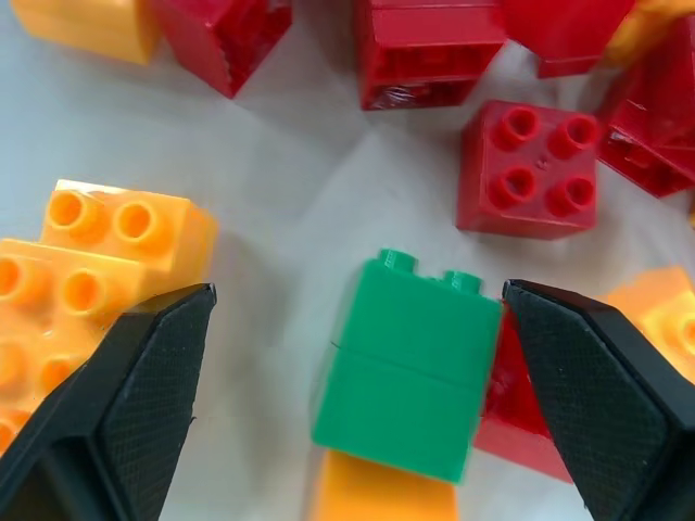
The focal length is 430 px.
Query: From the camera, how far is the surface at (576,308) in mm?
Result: 77
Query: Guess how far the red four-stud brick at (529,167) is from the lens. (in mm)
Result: 100
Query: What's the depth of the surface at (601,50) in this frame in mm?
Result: 103
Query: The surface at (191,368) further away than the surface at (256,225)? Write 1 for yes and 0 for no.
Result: 0
